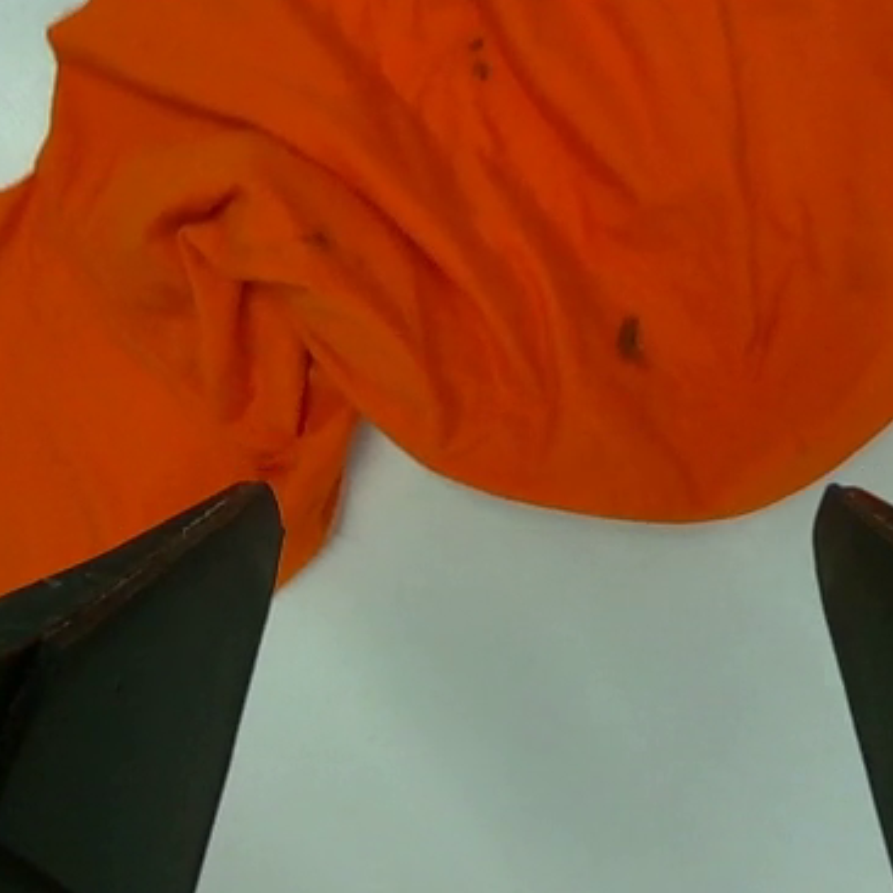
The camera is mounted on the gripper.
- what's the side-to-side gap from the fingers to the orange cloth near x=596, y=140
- right 0.7 inches
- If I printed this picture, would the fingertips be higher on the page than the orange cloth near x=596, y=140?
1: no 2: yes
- 1
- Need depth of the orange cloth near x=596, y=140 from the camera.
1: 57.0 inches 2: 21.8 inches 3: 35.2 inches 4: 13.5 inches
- 4
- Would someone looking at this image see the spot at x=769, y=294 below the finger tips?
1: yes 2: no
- 2
